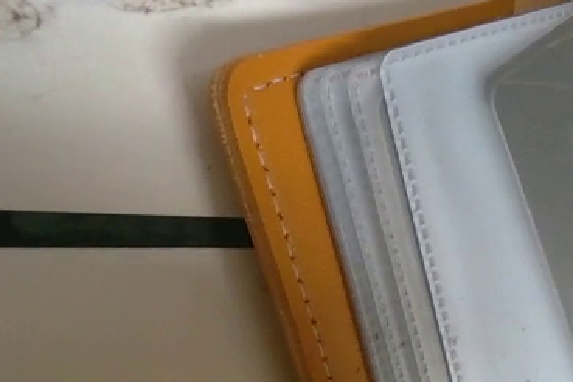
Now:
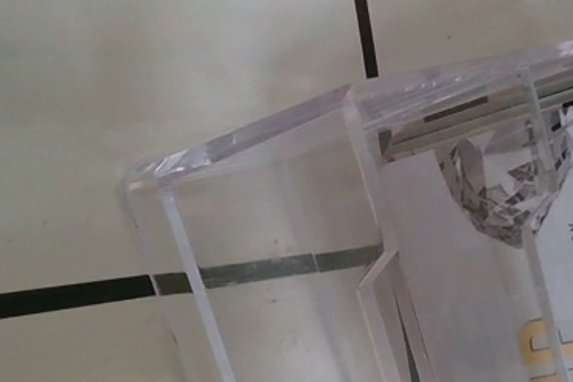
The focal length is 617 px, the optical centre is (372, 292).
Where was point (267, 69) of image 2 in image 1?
out of view
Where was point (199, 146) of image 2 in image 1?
out of view
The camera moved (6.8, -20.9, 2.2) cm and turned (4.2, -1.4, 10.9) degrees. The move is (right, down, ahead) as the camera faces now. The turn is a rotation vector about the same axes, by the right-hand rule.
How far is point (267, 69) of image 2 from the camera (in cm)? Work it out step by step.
In image 1: out of view, so can't triangulate
Estimated depth ≈ 12.8 cm
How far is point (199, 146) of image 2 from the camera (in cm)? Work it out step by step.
In image 1: out of view, so can't triangulate
Estimated depth ≈ 11.8 cm
